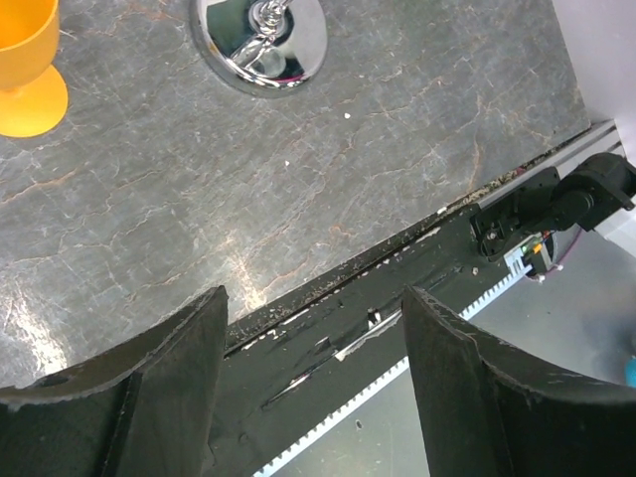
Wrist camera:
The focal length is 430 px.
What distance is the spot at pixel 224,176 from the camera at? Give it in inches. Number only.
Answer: 16.8
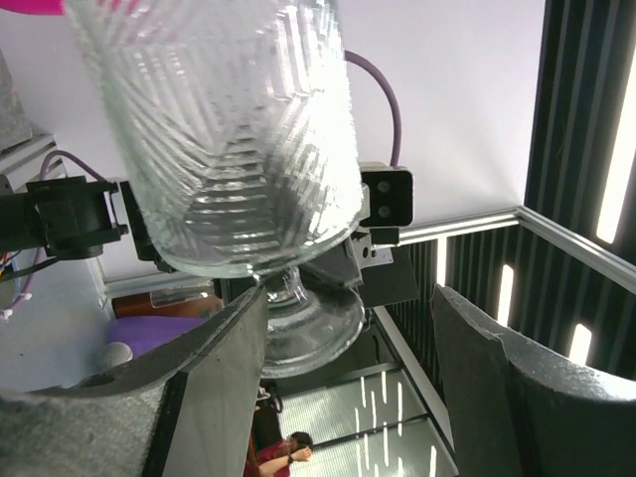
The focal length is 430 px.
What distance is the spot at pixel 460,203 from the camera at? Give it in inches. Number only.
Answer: 37.4
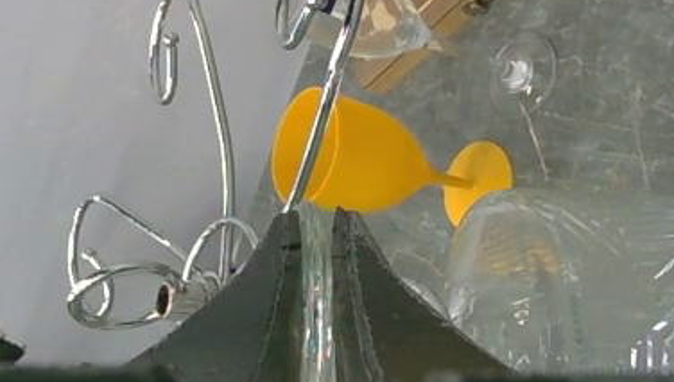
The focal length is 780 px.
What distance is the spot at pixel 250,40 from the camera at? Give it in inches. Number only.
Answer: 36.0
